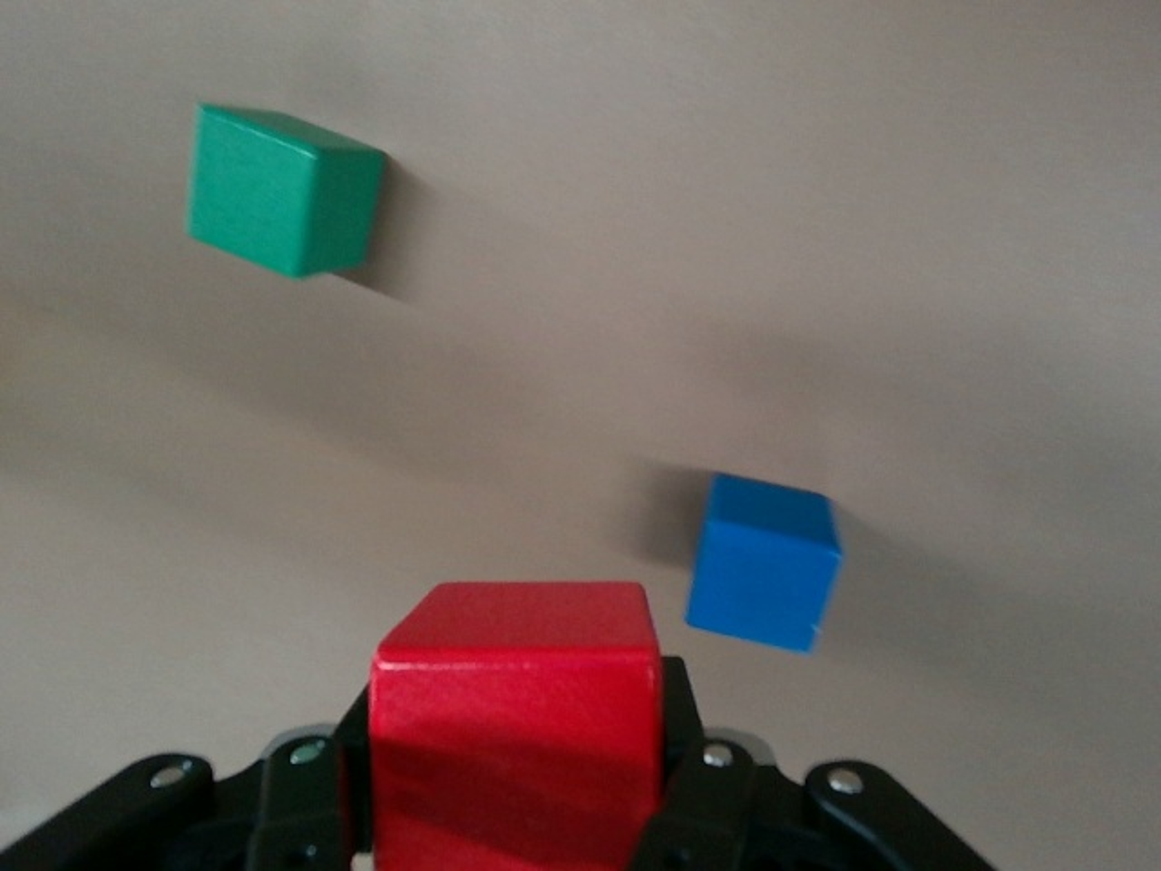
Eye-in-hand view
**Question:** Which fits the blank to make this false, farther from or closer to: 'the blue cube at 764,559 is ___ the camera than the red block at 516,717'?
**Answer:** closer to

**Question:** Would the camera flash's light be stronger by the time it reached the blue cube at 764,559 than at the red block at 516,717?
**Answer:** no

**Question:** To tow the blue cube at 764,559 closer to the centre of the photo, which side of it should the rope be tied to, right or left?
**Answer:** left

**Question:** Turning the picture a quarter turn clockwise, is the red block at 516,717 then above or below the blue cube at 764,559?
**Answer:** above

